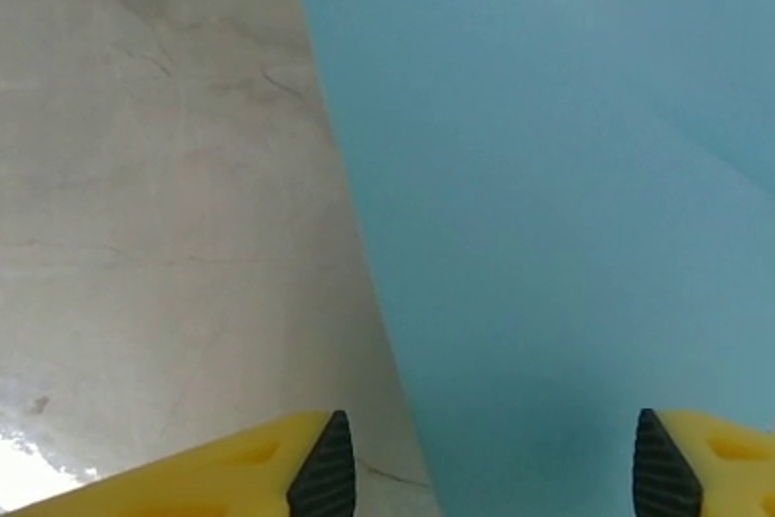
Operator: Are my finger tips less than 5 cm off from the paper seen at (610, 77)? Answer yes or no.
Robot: no
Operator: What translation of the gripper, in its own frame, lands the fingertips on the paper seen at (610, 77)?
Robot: right 2.0 cm, up 2.7 cm and forward 5.5 cm
